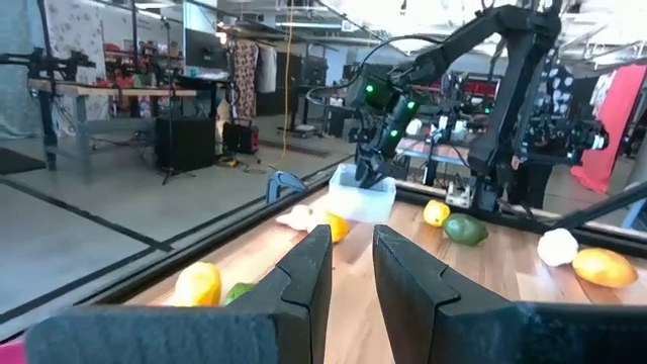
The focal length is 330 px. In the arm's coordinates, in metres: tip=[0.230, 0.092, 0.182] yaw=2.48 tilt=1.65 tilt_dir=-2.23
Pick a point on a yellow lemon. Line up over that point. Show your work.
Yellow lemon: at (198, 284)
Going straight down, the gripper lands: below the picture
Offset right in the picture ~ -0.124 m
Offset up in the picture ~ 0.186 m
Picture right, in the arm's axes = (cos(yaw), sin(yaw)) = (cos(2.48), sin(2.48)) = (-0.789, 0.614)
Picture up, in the arm's axes = (-sin(yaw), cos(yaw)) = (-0.614, -0.789)
Move = offset right * picture right + offset up * picture up = -0.124 * (-0.789, 0.614) + 0.186 * (-0.614, -0.789) = (-0.016, -0.223) m
Goal = tip + move = (0.230, 0.092) + (-0.016, -0.223) = (0.214, -0.131) m
Length of the move = sqrt((-0.016)**2 + (-0.223)**2) = 0.224 m
Already lined up (within 0.02 m)? 0.224 >= 0.02, so no
